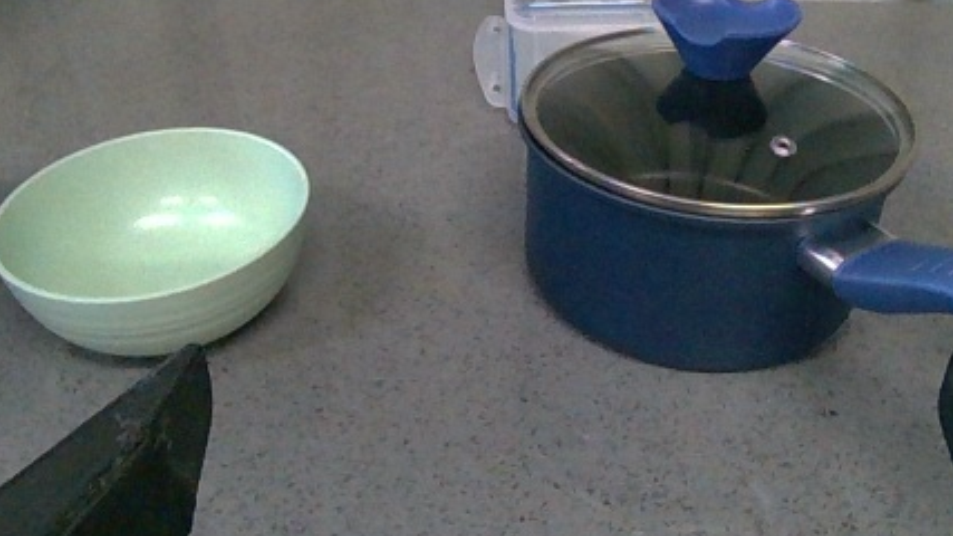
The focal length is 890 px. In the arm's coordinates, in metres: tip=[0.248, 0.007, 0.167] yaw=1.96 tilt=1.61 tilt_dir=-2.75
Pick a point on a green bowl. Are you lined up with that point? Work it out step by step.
Green bowl: pixel (150, 242)
Spot straight below the gripper: below the image
Offset right in the image ≈ -0.178 m
Offset up in the image ≈ 0.288 m
Image right, in the arm's axes = (cos(yaw), sin(yaw)) = (cos(1.96), sin(1.96)) = (-0.379, 0.925)
Image up, in the arm's axes = (-sin(yaw), cos(yaw)) = (-0.925, -0.379)
Move = offset right × image right + offset up × image up = -0.178 × (-0.379, 0.925) + 0.288 × (-0.925, -0.379) = (-0.199, -0.274) m
Target = tip + move = (0.248, 0.007) + (-0.199, -0.274) = (0.049, -0.267) m
Distance to move = √((-0.199)² + (-0.274)²) = 0.339 m
Lined up (within 0.02 m)? 0.339 ≥ 0.02, so no
